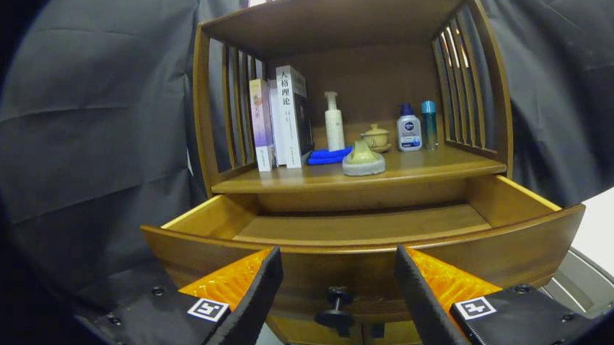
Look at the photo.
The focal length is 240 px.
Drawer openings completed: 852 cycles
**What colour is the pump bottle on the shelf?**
White

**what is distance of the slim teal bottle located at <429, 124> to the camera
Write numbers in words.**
Twenty-one inches

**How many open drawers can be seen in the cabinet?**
There is one open drawer.

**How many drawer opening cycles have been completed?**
852 cycles have been completed.

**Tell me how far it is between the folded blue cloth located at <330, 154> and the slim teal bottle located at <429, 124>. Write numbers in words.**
Eleven inches

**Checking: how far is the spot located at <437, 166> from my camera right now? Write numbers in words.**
Fourteen inches

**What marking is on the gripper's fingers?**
Black-and-white square marker patterns

